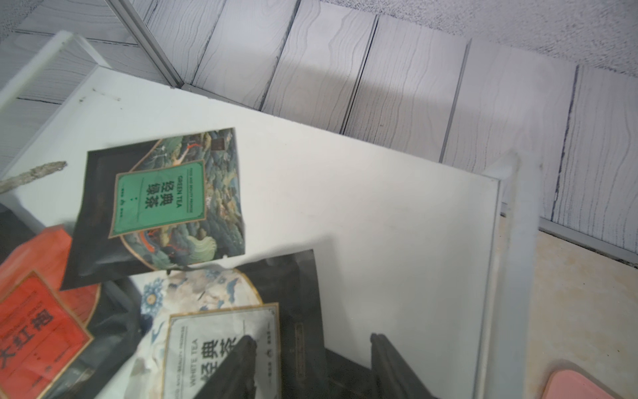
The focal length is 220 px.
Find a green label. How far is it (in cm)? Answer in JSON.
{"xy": [158, 196], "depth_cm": 12.7}
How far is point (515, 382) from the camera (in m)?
0.074
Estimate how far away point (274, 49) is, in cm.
40.4
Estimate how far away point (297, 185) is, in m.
0.130
